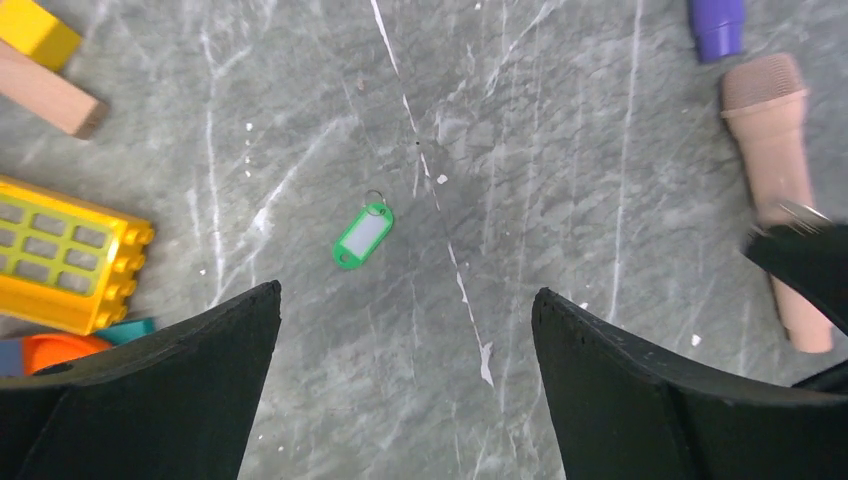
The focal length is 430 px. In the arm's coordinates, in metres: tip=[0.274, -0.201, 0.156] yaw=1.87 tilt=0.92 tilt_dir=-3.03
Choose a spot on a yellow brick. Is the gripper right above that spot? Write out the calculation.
Yellow brick: at (33, 30)
Where the gripper would land: (366, 269)
Offset right in the picture ≈ -0.176 m
Offset up in the picture ≈ 0.126 m
Picture right, in the arm's axes = (cos(yaw), sin(yaw)) = (cos(1.87), sin(1.87)) = (-0.295, 0.956)
Picture up, in the arm's axes = (-sin(yaw), cos(yaw)) = (-0.956, -0.295)
Move = offset right × picture right + offset up × picture up = -0.176 × (-0.295, 0.956) + 0.126 × (-0.956, -0.295) = (-0.069, -0.205) m
Goal = tip + move = (0.274, -0.201) + (-0.069, -0.205) = (0.205, -0.406) m
Distance to move = √((-0.069)² + (-0.205)²) = 0.216 m
Lined up (within 0.02 m)? 0.216 ≥ 0.02, so no
